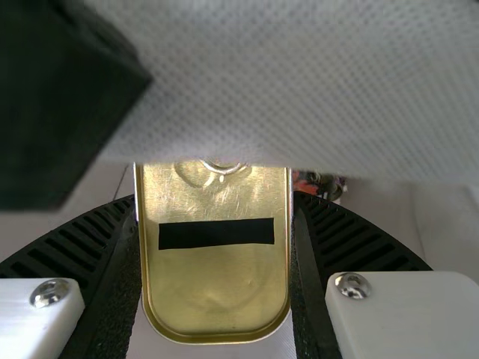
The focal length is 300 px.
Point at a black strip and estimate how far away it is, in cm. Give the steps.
Location: (187, 235)
Opposite edges: (159, 236), (273, 231)
Span in pixels = √((273 − 159)² + (236 − 231)²) = 114 px
True span ≈ 4.1 cm
Distance from the camera = focal length × true span ÷ span in pixels = 300 × 4.1 ÷ 114 = 10.8 cm
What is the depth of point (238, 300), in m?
0.106
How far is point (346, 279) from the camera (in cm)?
6.4
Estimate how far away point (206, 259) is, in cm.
10.5
